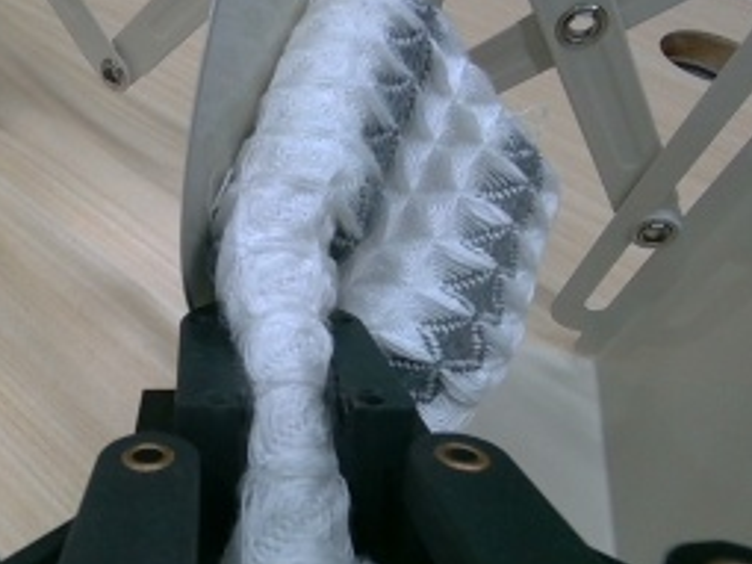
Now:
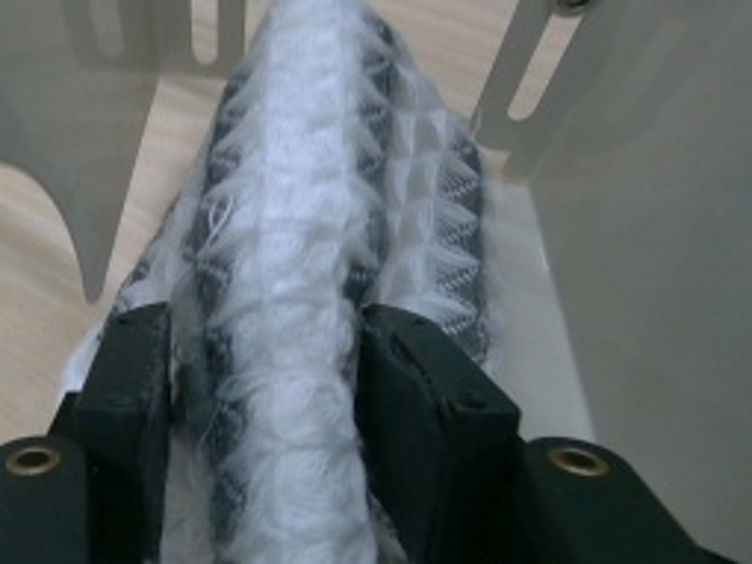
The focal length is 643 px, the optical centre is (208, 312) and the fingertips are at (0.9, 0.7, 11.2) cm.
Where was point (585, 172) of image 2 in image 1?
[645, 364]
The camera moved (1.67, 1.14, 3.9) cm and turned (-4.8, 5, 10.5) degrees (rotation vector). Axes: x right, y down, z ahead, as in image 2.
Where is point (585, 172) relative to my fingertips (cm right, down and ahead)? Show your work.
Same point in image 1: (645, 364)
Lens distortion: small
Without the rotation = (645, 364) rotated by (4.8, -5, -10.5) degrees = (566, 238)
Shift in y = 238 - 172 = 66 px
Pixels from centre = 238 - 312 = -74 px
Depth = (focal length · move down - pixels from centre · move ahead) / shift = (643 · 1.14 - (-74) · 3.9) / 66 = (733.02 - (-288.6)) / 66 = 1021.62 / 66 = 15.5 cm
Right of the camera = (x - centre x) · depth / focal length = (585 - 208) · 15.5 / 643 = 9.1 cm
Down from the camera = (y - centre y) · depth / focal length = (172 - 312) · 15.5 / 643 = -3.4 cm
Offset = (right, down, depth) - fingertips = (9.1, -3.4, 15.5) - (0.9, 0.7, 11.2) = (8.2, -4.1, 4.3) cm
Between the fingers? no
